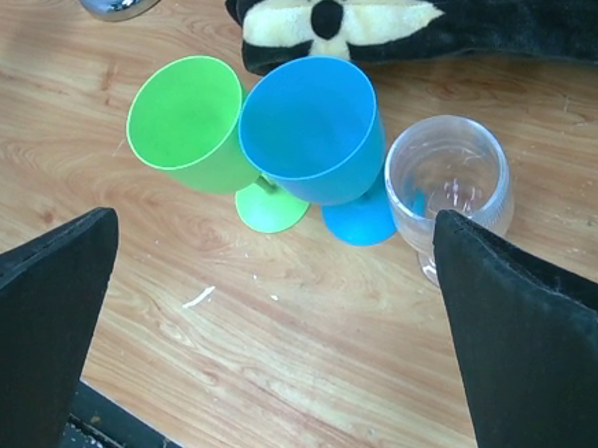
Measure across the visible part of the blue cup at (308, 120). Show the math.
Actual span ~ 9.3 cm
Opposite edges: (294, 61), (328, 205)
Apparent span = sqrt((328 - 294)**2 + (205 - 61)**2) = 148 px
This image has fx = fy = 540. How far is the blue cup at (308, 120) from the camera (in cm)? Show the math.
Distance = focal length * actual span / apparent span = 540 * 9.3 / 148 = 33.9 cm
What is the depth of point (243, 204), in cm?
49.3
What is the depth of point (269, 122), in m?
0.35
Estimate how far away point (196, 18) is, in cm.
60.9
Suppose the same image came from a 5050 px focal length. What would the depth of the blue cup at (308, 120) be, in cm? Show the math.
Distance = focal length * actual span / apparent span = 5050 * 9.3 / 148 = 317.3 cm
